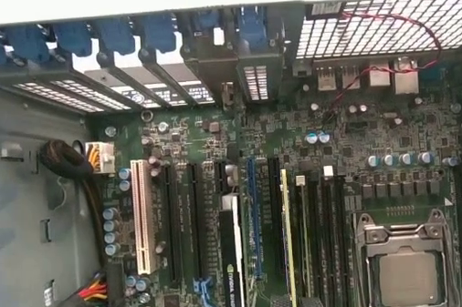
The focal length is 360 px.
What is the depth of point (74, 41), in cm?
16.4
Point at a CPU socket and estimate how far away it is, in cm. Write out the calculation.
Location: (404, 260)
Edge pixels: (357, 278), (454, 272)
Size in the image = sqrt((454 - 357)^2 + (278 - 272)^2) = 97 px
True size: about 7.5 cm
Distance = focal length * true size / size in the image = 360 * 7.5 / 97 = 27.8 cm
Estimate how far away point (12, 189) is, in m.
0.196
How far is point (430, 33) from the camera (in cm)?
21.2
